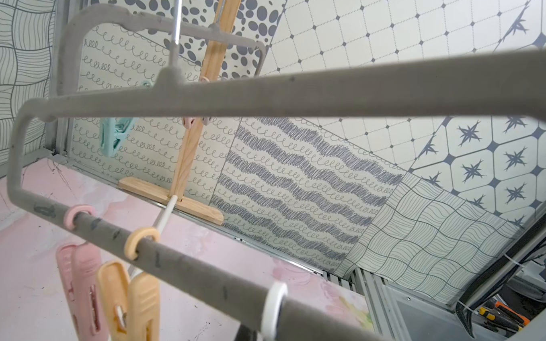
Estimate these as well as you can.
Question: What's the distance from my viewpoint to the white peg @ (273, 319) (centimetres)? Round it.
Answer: It's about 7 centimetres away.

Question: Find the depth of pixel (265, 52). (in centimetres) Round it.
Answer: Maybe 48 centimetres.

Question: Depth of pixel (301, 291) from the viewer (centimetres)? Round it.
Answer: I'd estimate 53 centimetres.

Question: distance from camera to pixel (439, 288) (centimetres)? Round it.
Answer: Its depth is about 69 centimetres.

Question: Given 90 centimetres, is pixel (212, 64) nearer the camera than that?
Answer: yes

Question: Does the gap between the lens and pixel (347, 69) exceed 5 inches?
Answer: no

